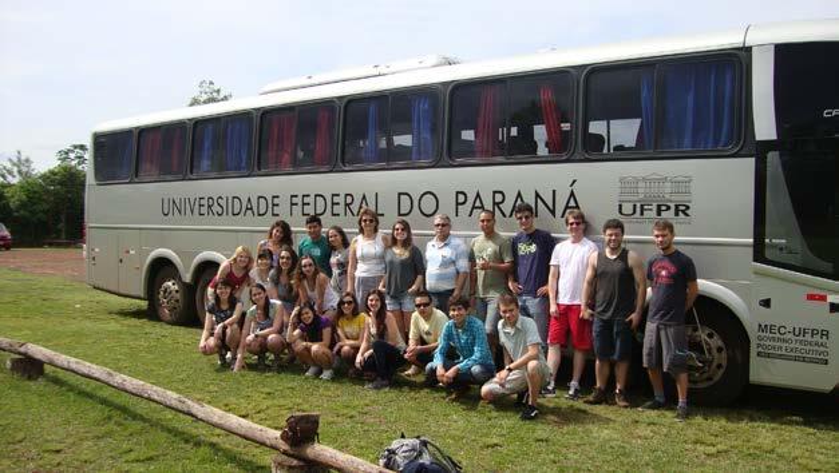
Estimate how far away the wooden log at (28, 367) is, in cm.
792.2
